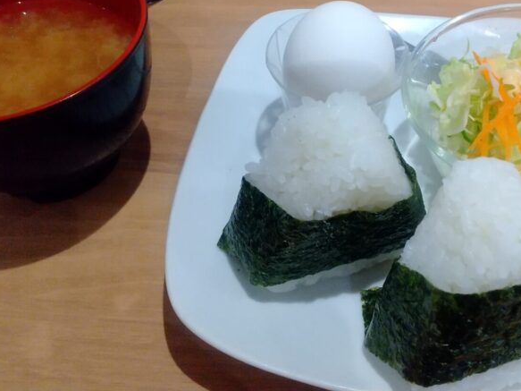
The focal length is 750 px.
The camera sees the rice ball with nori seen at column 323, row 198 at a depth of 253 millimeters.
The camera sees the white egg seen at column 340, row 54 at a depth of 308 millimeters.
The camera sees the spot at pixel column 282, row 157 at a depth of 257 millimeters.
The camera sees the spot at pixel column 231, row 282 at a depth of 268 millimeters.
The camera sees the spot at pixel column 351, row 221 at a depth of 258 millimeters.
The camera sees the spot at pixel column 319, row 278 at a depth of 272 millimeters.
